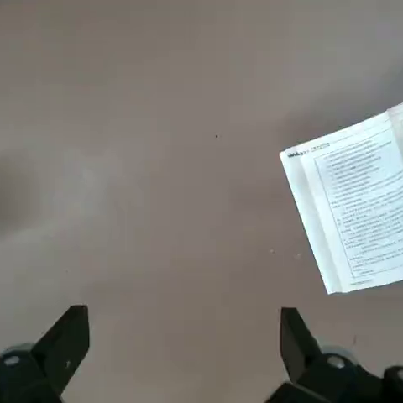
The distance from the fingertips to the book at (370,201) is 0.389 metres.
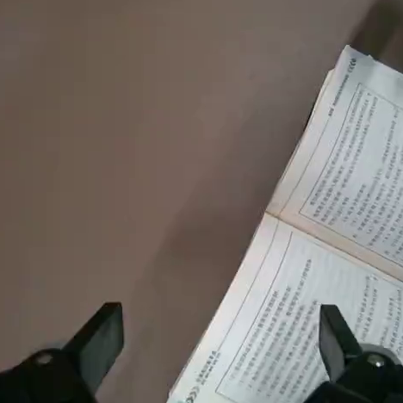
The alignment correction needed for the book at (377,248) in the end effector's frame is 0.110 metres right and 0.002 metres up.
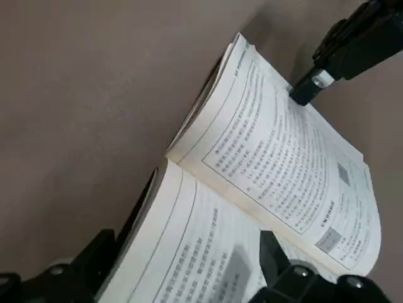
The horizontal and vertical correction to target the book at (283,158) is 0.076 metres right and 0.041 metres up.
